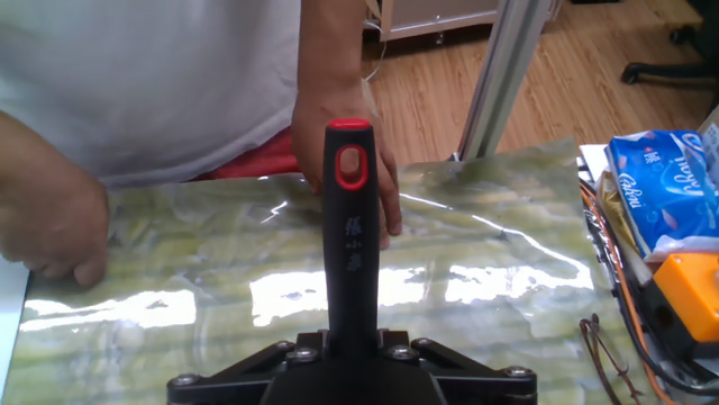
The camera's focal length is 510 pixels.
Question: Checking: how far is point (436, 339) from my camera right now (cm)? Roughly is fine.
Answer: 49 centimeters

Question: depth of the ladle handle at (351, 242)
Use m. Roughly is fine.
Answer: 0.14 meters

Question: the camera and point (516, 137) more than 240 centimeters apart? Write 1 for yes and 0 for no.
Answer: 0

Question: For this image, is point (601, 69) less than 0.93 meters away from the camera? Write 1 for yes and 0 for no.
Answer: 0

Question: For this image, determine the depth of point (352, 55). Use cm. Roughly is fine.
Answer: 46 centimeters

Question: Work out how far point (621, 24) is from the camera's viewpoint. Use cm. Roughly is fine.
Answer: 219 centimeters

